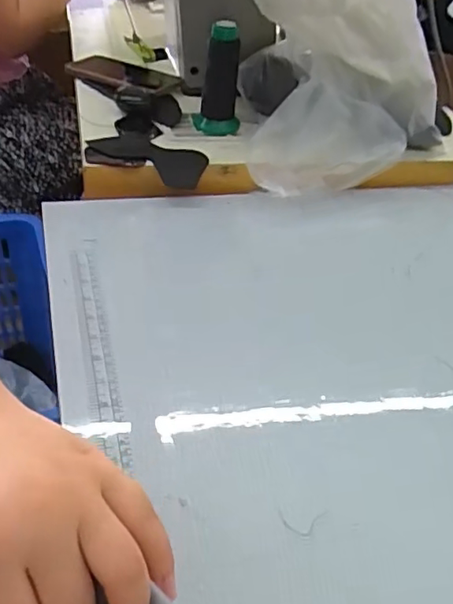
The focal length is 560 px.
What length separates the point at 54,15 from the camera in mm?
1058

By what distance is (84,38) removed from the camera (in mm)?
1000

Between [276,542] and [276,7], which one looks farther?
[276,7]

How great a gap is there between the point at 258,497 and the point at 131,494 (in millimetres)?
180

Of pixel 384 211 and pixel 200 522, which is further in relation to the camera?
pixel 384 211

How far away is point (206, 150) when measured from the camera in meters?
0.703

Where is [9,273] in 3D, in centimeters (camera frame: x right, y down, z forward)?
(-35.8, -4.6, 90.3)

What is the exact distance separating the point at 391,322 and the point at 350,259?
97 millimetres

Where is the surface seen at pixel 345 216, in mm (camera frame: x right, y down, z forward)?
(138, -98, 677)

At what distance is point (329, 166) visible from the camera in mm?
697

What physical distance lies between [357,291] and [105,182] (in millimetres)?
328

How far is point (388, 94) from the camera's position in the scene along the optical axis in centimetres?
71.5

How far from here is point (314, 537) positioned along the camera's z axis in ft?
1.237

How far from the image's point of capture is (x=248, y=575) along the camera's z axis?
0.351 meters

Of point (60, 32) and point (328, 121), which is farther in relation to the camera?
point (60, 32)

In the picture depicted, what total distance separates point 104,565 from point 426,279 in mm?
567

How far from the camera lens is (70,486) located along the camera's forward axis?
8.21 inches

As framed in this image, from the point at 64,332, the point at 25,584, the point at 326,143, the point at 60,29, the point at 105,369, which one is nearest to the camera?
the point at 25,584

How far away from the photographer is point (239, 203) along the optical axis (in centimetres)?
68.1

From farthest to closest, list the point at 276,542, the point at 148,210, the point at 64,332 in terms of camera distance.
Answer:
the point at 148,210 → the point at 64,332 → the point at 276,542

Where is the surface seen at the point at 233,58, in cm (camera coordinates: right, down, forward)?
(0.7, -29.7, 71.7)

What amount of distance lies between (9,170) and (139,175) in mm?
518

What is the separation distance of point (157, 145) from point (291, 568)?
0.532 m
